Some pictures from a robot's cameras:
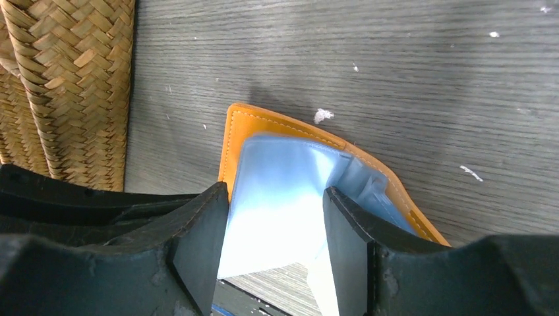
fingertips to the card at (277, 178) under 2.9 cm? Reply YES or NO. YES
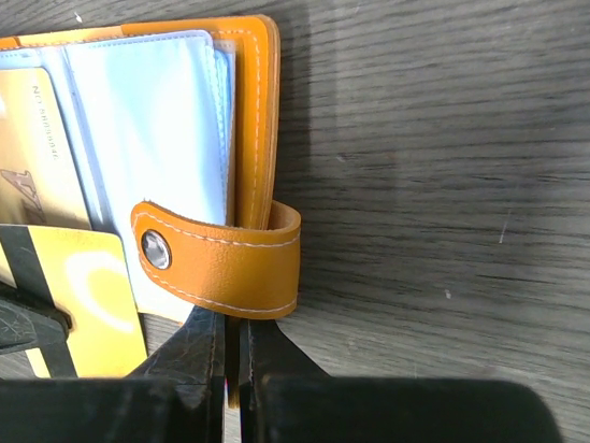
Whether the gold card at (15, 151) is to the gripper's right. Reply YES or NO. NO
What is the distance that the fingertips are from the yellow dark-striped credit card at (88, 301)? Looks like 6.7 cm.
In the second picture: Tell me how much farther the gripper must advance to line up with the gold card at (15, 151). 4.9 cm forward.
